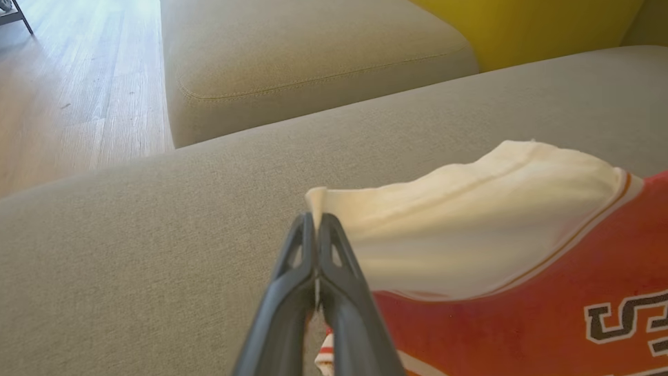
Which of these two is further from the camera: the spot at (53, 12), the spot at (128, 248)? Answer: The spot at (53, 12)
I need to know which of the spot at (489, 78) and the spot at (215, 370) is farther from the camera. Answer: The spot at (489, 78)
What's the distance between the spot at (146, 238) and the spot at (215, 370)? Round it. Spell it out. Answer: Five inches
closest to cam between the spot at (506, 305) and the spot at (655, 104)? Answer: The spot at (506, 305)
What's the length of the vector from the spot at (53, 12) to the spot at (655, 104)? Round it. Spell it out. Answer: One hundred eight inches
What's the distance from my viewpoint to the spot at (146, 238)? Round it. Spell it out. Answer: Ten inches
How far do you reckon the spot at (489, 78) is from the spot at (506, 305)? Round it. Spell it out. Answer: Fourteen inches
